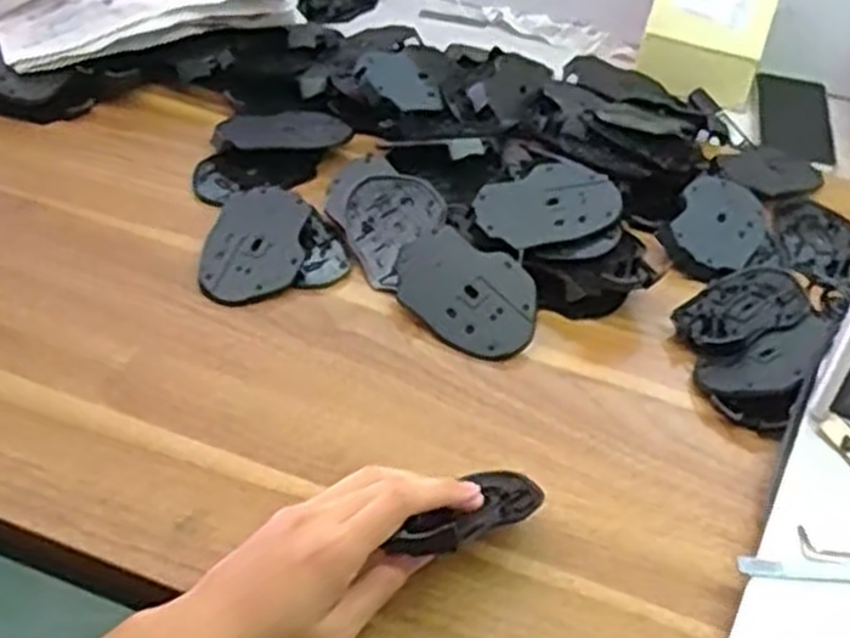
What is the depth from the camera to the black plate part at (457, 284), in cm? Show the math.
Opposite edges: (397, 261), (535, 327)
Actual size across the line of sight ≈ 11.0 cm
Size in the image = √((535 - 397)² + (327 - 261)²) = 153 px
Focal length ≈ 940 px
Depth = focal length × actual size / size in the image = 940 × 11.0 / 153 = 67.6 cm
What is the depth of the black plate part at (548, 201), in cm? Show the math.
Opposite edges: (473, 220), (618, 189)
Actual size across the line of sight ≈ 11.3 cm
Size in the image = √((618 - 473)² + (220 - 189)²) = 148 px
Depth = focal length × actual size / size in the image = 940 × 11.3 / 148 = 71.8 cm
